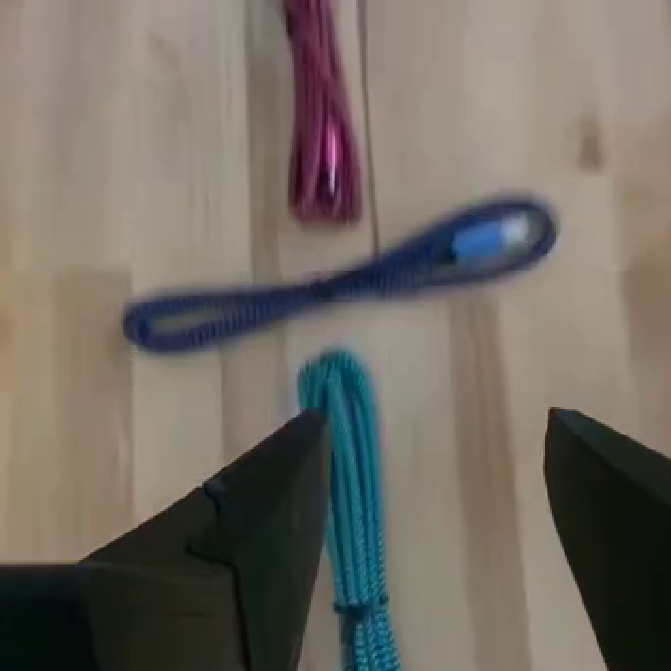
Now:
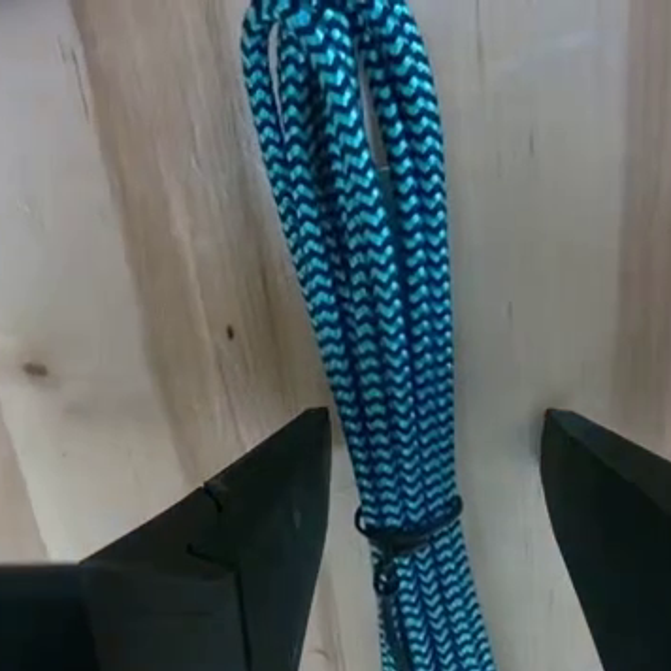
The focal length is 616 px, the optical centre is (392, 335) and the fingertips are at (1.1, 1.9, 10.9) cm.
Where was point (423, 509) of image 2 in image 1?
[369, 594]
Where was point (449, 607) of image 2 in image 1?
[384, 669]
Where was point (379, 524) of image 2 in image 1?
[344, 604]
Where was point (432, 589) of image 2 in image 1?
[374, 654]
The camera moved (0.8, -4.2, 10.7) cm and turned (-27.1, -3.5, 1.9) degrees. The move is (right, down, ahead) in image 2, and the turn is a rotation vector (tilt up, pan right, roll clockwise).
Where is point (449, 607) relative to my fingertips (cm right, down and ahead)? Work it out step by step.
In image 1: (384, 669)
Lens distortion: small
With the camera's turn undone = (384, 669) rotated by (27.1, 3.5, -1.9) degrees = (426, 349)
Shift in y = 349 - 607 = -258 px
Pixels from centre = 349 - 335 = 14 px
Depth = (focal length * move down - pixels from centre * move ahead) / shift = (616 * (-4.2) - 14 * 10.7) / (-258) = (-2587.2 - 149.8) / (-258) = -2737 / (-258) = 10.6 cm
Right of the camera = (x - centre x) * depth / focal length = (449 - 392) * 10.6 / 616 = 1.0 cm
Down from the camera = (y - centre y) * depth / focal length = (607 - 335) * 10.6 / 616 = 4.7 cm
Offset = (right, down, depth) - fingertips = (1.0, 4.7, 10.6) - (1.1, 1.9, 10.9) = (-0.1, 2.8, -0.3) cm
Would closing now pinch that exact spot? no
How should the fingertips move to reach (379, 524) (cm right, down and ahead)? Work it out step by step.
In image 1: (344, 604)
Lens distortion: small
With the camera's turn undone = (344, 604) rotated by (27.1, 3.5, -1.9) degrees = (388, 298)
Shift in y = 298 - 524 = -226 px
Pixels from centre = 298 - 335 = -37 px
Depth = (focal length * move down - pixels from centre * move ahead) / shift = (616 * (-4.2) - (-37) * 10.7) / (-226) = (-2587.2 - (-395.9)) / (-226) = -2191.3 / (-226) = 9.7 cm
Right of the camera = (x - centre x) * depth / focal length = (379 - 392) * 9.7 / 616 = -0.2 cm
Down from the camera = (y - centre y) * depth / focal length = (524 - 335) * 9.7 / 616 = 3.0 cm
Offset = (right, down, depth) - fingertips = (-0.2, 3.0, 9.7) - (1.1, 1.9, 10.9) = (-1.3, 1.1, -1.2) cm
Would closing now pinch that exact spot? yes
